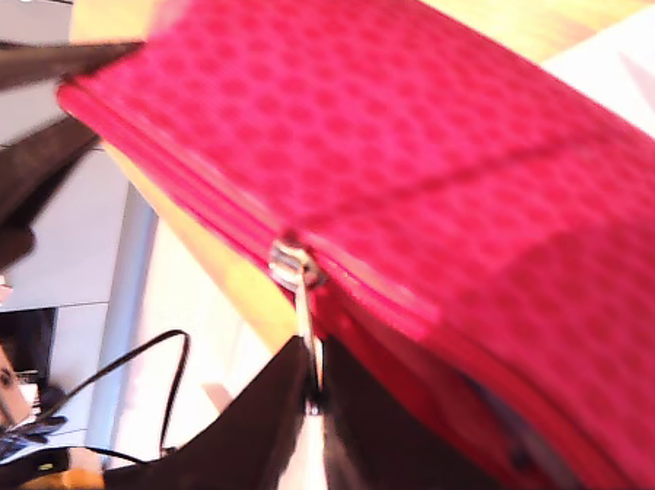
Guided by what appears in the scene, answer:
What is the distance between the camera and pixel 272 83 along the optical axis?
15.9cm

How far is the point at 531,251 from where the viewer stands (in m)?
0.143

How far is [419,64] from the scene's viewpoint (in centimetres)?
17.3

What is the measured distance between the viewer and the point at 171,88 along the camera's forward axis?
0.504 feet

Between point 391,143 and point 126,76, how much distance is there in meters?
0.065

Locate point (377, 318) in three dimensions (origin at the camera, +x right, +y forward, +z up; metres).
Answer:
(0.010, 0.136, -0.015)

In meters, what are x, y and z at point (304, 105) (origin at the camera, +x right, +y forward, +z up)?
(-0.006, 0.157, 0.033)

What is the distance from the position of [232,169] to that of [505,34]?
19.9 cm

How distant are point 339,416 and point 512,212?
0.071 metres

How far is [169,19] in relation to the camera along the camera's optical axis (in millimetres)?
169

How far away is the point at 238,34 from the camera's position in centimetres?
16.7

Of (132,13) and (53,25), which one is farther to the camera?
(53,25)

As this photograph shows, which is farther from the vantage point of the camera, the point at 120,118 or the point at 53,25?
the point at 53,25

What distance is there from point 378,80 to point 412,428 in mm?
98

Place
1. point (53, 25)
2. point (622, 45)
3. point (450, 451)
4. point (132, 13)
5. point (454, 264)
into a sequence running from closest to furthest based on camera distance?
point (450, 451) < point (454, 264) < point (622, 45) < point (132, 13) < point (53, 25)

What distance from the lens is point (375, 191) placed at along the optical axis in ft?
0.479

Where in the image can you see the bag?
[483,155]

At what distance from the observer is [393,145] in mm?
155
